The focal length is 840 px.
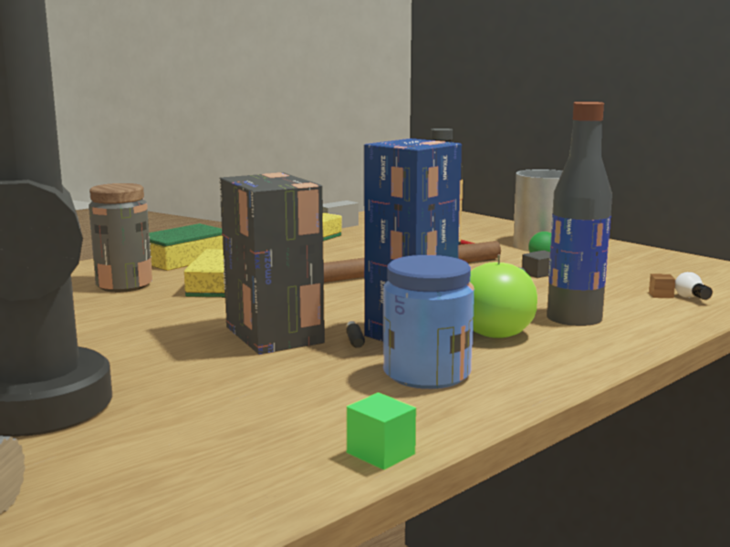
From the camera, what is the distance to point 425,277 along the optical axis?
2.313 ft

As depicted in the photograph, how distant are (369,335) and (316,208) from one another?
0.146 meters

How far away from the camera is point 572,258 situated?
879mm

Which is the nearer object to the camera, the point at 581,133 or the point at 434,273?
the point at 434,273

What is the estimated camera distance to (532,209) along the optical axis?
1.198 m

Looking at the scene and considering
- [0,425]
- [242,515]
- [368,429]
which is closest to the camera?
[242,515]

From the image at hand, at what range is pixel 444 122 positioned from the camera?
4.920ft

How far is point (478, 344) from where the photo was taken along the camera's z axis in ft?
2.766

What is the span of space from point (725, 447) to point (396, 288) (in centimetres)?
73.2

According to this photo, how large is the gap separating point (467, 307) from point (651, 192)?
618mm

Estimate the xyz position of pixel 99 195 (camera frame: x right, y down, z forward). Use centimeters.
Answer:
(-31.2, -9.1, 98.9)

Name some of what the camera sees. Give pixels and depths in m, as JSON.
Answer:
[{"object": "box", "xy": [273, 261], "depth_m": 0.798}, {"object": "sponge", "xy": [182, 245], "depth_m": 1.125}, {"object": "block", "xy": [380, 430], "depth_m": 0.589}, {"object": "bulb", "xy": [693, 286], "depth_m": 0.972}]

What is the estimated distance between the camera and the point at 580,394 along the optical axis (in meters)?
0.722

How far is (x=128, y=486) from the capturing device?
1.881 ft

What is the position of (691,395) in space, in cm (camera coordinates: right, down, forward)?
(47.8, 17.9, 123.8)

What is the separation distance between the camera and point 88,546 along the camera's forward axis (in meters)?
0.505

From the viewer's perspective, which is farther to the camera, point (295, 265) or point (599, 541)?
point (599, 541)

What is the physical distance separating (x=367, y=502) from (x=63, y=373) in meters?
0.278
